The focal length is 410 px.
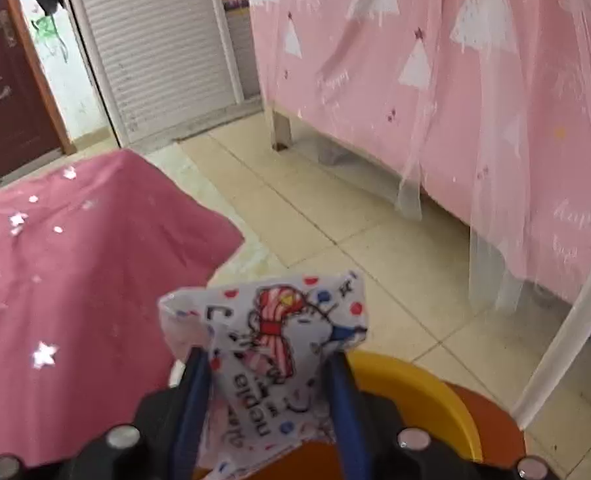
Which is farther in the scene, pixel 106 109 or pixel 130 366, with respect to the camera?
pixel 106 109

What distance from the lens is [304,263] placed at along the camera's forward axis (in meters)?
1.290

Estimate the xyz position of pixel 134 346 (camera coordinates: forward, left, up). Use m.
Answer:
(0.206, 0.089, -0.058)

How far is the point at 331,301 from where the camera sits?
0.363 ft

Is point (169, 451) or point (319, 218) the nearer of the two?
point (169, 451)

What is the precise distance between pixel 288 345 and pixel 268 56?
168.5 centimetres

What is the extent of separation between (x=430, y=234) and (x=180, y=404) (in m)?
1.320

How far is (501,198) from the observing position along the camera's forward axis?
0.850 m

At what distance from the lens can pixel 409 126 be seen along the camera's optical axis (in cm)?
109.8

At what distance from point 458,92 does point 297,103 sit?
0.750 m

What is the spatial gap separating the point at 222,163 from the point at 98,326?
70.27 inches

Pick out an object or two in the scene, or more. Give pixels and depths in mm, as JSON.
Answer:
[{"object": "crumpled white wrapper", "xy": [270, 352], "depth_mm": 109}, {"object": "yellow bin", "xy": [417, 391], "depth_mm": 241}, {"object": "pink star-printed cloth", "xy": [16, 299], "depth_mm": 188}]

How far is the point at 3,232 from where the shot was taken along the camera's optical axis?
0.817 feet

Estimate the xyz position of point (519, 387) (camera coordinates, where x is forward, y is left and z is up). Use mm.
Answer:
(844, -563, -350)

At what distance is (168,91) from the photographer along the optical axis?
2047 millimetres

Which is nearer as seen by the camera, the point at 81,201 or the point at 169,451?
the point at 169,451

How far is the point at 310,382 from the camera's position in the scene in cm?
11.0

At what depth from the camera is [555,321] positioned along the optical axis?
95.6 cm
